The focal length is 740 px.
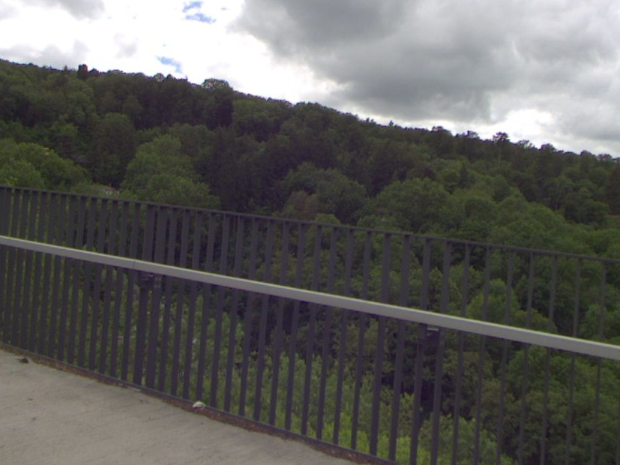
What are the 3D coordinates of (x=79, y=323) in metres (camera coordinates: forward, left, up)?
(5.71, 1.82, -0.69)

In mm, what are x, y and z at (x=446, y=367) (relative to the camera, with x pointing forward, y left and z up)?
(4232, -763, -732)

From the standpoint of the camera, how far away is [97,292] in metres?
5.53

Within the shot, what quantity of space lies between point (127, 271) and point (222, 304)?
0.74m

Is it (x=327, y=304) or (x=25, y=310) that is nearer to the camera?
(x=327, y=304)

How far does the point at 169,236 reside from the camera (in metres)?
5.21

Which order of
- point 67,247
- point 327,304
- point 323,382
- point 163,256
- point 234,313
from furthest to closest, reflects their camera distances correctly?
point 323,382 → point 67,247 → point 163,256 → point 234,313 → point 327,304

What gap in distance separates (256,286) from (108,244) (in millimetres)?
1505

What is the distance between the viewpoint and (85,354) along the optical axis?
2239 cm

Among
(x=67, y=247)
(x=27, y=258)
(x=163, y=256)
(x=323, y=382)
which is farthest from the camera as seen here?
(x=323, y=382)

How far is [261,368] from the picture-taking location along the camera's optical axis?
46535 mm

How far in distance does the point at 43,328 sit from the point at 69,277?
1.56 ft

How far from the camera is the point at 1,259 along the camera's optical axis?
246 inches

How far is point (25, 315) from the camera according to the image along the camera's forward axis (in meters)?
5.90

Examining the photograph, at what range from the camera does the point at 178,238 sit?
523 centimetres

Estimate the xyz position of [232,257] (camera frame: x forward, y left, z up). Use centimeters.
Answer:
(495, 53, -16)

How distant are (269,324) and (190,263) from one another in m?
0.80

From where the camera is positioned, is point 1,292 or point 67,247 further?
point 1,292

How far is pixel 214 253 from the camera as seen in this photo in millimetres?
5018

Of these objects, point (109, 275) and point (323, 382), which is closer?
point (109, 275)

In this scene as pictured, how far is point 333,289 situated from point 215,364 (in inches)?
1554

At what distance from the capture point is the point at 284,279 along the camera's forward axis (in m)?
4.71

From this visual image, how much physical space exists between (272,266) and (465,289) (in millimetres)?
1305
